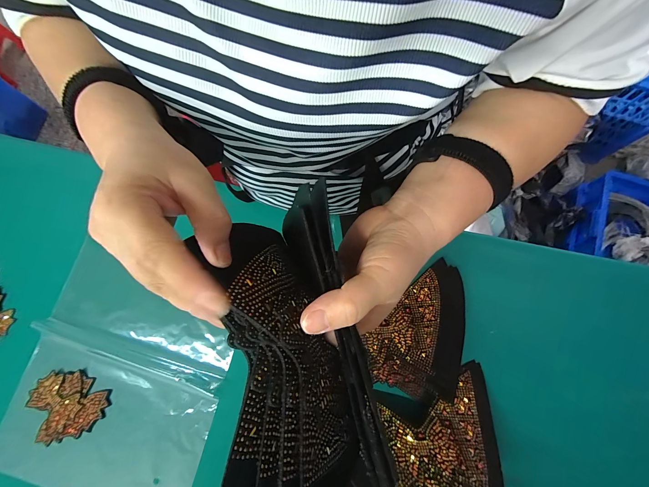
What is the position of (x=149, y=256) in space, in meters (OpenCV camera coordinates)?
(-0.083, 0.006, 0.129)

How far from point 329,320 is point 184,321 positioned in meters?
0.35

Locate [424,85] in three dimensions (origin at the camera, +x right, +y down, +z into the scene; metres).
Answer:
(0.059, -0.094, 0.162)

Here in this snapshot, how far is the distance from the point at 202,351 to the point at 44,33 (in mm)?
382

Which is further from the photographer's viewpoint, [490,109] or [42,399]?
[42,399]

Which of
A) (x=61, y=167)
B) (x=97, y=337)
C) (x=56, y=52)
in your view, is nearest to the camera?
(x=56, y=52)

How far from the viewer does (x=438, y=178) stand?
0.653 ft

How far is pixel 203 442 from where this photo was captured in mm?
379

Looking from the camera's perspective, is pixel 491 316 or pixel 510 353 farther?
pixel 491 316

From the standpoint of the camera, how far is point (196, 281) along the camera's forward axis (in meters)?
0.13

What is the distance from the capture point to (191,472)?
372 millimetres

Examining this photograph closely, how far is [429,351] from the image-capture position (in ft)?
1.19

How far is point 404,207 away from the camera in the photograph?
0.644ft

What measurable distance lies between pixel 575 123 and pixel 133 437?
618 mm

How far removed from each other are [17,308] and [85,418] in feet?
0.71

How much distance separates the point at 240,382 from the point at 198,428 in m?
0.08

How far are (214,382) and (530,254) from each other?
65.7cm

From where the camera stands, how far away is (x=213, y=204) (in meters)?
0.17

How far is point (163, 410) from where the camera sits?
1.278 feet

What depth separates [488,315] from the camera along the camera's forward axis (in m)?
0.58

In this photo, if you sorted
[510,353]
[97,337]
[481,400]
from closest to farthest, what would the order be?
[481,400], [97,337], [510,353]

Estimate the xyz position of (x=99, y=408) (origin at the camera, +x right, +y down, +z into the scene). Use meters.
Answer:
(-0.323, 0.238, 0.392)
